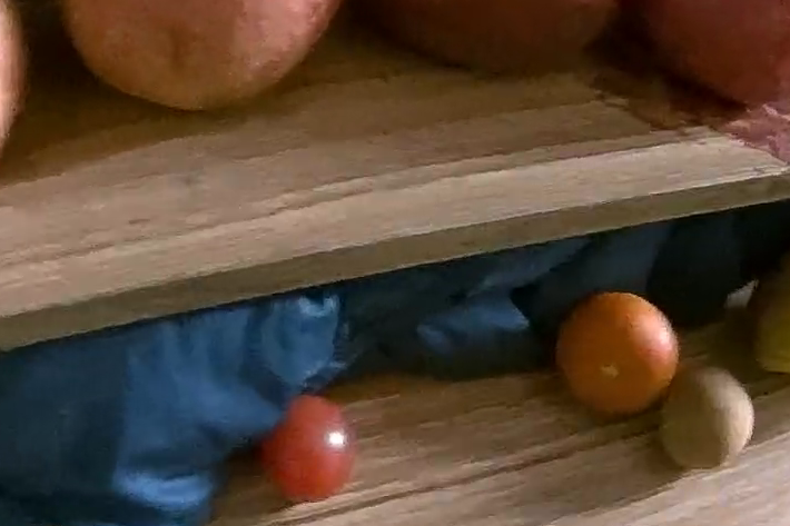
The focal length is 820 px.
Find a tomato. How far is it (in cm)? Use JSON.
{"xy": [312, 449], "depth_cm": 19.5}
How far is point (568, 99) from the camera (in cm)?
19.6
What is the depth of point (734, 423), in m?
0.202
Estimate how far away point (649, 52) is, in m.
0.207
